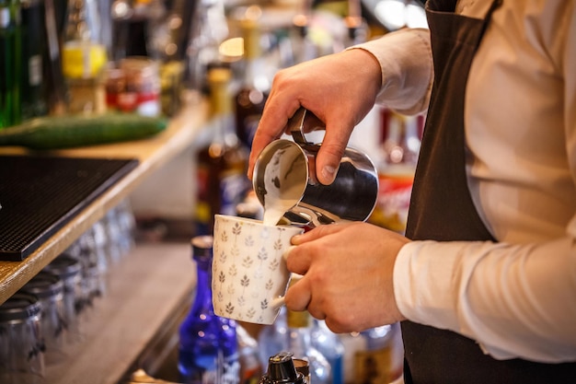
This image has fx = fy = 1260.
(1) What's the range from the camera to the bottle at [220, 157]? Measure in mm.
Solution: 2220mm
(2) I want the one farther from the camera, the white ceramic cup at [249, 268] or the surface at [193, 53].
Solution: the surface at [193, 53]
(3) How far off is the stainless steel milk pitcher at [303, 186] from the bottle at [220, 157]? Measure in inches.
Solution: 40.6in
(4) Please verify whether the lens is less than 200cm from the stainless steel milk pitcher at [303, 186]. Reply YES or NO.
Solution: YES
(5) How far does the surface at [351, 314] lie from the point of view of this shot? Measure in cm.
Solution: 109.9cm
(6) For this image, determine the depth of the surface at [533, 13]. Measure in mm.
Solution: 1071mm
